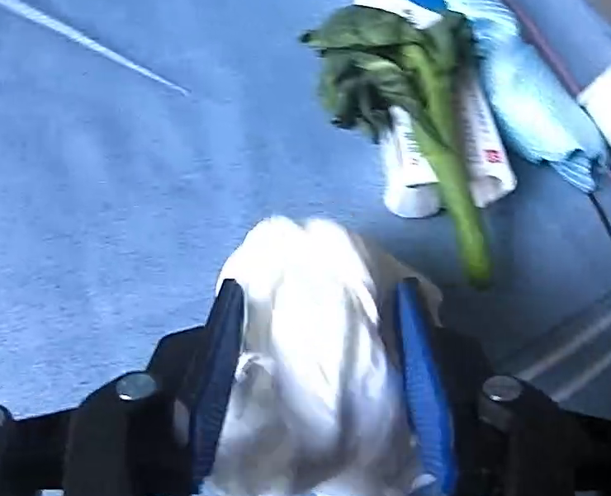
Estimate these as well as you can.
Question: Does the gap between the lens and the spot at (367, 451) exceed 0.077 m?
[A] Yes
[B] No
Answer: A

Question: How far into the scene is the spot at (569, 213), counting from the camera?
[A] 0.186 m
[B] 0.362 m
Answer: A

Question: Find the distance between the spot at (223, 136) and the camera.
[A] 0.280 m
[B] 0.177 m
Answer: B

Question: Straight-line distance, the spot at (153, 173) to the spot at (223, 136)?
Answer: 0.029 m

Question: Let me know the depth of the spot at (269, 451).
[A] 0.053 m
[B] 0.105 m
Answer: B

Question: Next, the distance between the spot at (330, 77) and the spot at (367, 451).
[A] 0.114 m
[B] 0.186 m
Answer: A

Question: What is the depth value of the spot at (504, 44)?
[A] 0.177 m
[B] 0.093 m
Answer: A

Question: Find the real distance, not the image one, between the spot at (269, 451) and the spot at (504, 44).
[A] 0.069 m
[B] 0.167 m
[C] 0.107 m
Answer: B

